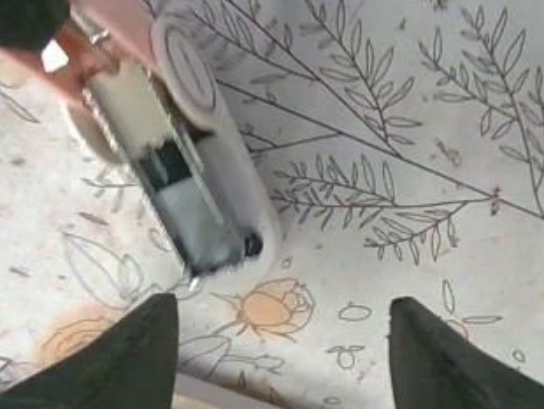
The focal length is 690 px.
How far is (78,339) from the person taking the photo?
19.5cm

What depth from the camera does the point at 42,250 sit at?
0.189 m

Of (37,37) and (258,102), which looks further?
(258,102)

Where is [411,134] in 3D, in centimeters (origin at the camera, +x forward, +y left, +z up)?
(16.5, -3.4, 1.7)

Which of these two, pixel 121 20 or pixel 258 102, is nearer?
pixel 121 20

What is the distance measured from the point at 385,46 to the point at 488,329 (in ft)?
0.252

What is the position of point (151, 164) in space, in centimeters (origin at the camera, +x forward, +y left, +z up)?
(15.5, 2.7, 0.9)

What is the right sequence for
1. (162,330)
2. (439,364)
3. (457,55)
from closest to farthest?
(439,364) → (162,330) → (457,55)

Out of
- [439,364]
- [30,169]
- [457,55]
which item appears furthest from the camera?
[30,169]

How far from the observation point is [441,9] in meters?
0.156

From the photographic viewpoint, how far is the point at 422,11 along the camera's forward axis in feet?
0.516

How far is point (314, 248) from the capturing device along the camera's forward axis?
0.581 ft

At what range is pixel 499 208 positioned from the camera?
0.167m

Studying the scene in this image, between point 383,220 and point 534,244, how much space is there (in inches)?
1.48

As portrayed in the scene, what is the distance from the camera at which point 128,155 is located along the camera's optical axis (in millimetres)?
154

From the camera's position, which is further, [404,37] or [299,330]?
[299,330]

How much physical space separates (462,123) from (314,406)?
8.7 centimetres

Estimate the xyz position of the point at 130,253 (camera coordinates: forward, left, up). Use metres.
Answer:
(0.185, 0.038, -0.013)

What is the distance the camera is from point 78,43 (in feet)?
0.457

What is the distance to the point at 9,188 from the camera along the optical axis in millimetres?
185

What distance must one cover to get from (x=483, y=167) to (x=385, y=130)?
2.5cm

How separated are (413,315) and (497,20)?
0.073 m
